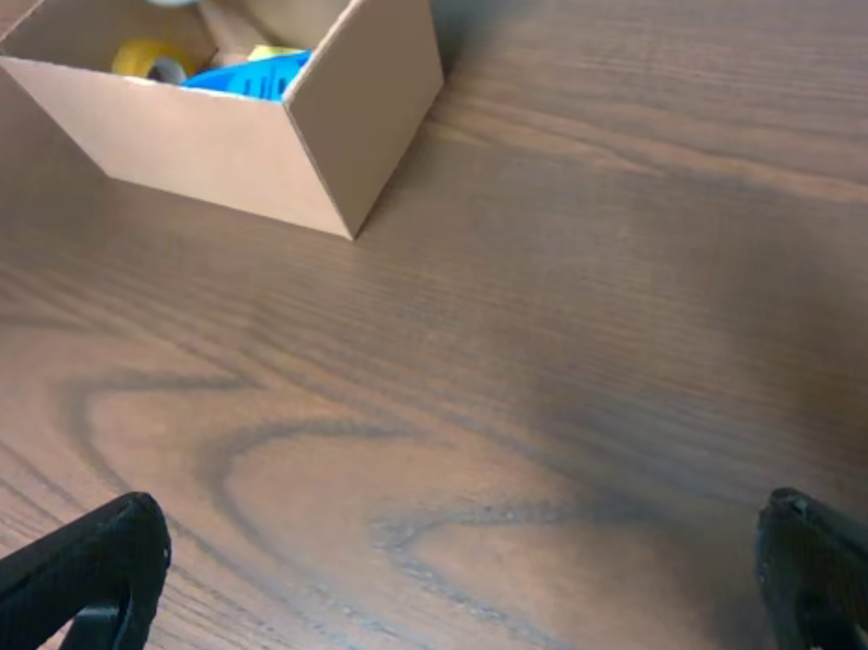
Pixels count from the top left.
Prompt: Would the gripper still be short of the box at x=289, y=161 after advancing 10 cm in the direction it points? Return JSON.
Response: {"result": true}

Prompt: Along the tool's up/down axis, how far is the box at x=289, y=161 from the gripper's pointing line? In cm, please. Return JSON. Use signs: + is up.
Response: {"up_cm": 1.9}

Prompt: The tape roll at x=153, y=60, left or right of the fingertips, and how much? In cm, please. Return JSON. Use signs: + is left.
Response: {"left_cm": 19.5}

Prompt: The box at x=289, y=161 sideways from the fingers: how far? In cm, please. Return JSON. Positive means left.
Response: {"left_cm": 8.3}

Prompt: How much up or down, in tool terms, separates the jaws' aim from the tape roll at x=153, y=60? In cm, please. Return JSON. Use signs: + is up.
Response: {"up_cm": 6.3}

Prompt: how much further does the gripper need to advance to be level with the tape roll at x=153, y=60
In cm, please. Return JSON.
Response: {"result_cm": 34.3}

